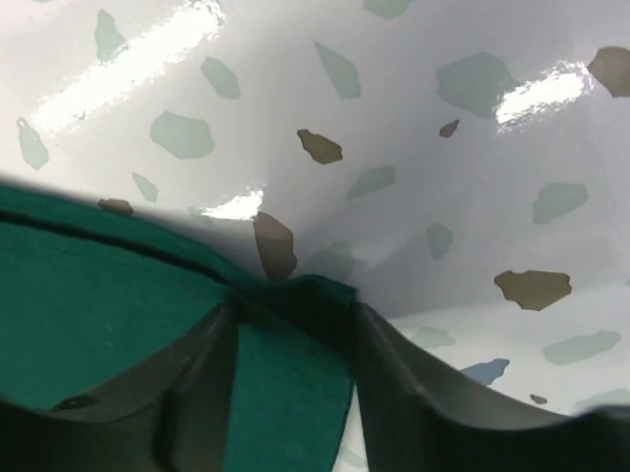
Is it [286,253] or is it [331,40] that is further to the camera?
[286,253]

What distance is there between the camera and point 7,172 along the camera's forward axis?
145 mm

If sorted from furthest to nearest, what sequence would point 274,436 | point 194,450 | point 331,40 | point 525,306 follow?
point 274,436, point 525,306, point 331,40, point 194,450

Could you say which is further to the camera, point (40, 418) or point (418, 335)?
point (418, 335)

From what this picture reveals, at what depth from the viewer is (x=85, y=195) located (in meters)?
0.14

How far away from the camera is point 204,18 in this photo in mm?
110

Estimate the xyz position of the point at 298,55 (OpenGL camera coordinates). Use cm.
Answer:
(-0.4, 4.1, -11.1)

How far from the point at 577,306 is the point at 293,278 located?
0.08 m

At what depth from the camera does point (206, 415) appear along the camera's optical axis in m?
0.09

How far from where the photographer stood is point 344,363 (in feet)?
0.54

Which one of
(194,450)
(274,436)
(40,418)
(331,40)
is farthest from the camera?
(274,436)

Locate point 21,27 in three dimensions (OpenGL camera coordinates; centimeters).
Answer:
(-7.4, 5.3, -11.9)

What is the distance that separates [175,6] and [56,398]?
17.2cm

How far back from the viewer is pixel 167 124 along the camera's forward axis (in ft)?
0.41

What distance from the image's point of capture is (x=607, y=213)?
11.9 cm

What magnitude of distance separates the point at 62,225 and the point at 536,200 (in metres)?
0.14

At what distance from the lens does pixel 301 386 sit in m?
0.18

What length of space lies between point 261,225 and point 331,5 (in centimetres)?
6.2

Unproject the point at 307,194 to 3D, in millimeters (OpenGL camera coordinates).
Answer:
(-2, 11, -131)

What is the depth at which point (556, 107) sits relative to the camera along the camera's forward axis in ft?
0.35

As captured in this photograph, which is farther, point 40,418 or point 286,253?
point 286,253

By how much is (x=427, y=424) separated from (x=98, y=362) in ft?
0.52

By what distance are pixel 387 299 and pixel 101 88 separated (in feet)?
0.33
